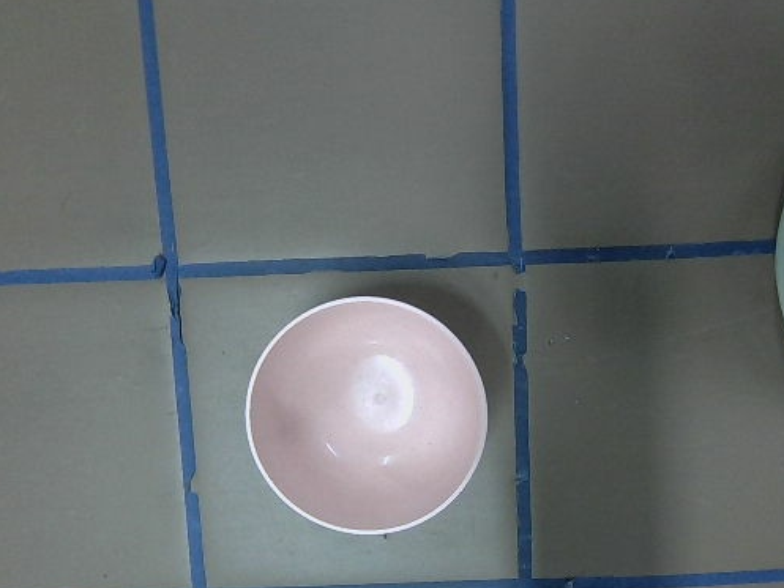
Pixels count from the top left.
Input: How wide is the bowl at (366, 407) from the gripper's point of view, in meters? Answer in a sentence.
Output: From the image, the width of the bowl at (366, 407) is estimated at 0.154 m.
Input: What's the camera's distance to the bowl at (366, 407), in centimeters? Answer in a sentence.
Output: Looking through the camera, the bowl at (366, 407) is about 51.3 cm away.
